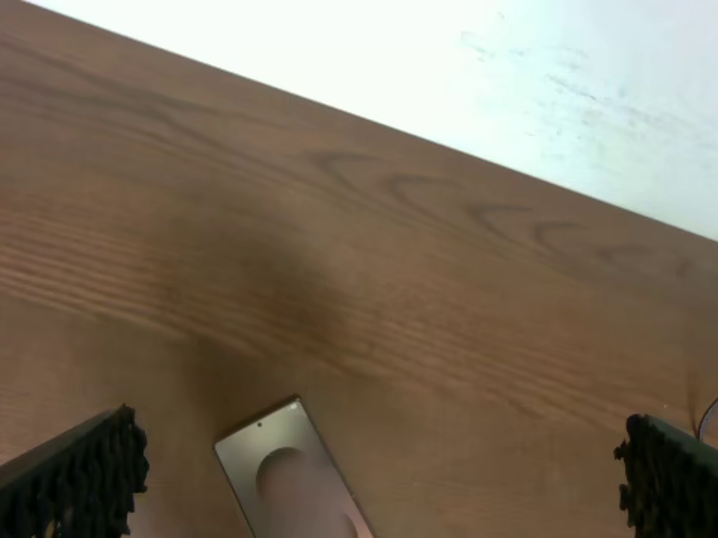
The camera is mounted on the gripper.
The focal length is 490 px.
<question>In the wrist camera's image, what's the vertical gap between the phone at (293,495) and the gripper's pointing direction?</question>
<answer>248 mm down.</answer>
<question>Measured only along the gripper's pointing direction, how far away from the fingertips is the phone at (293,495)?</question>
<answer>187 mm.</answer>
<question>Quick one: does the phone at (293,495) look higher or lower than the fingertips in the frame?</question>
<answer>Lower.</answer>
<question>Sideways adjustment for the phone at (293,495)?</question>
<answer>76 mm left.</answer>
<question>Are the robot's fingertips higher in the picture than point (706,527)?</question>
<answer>Yes.</answer>
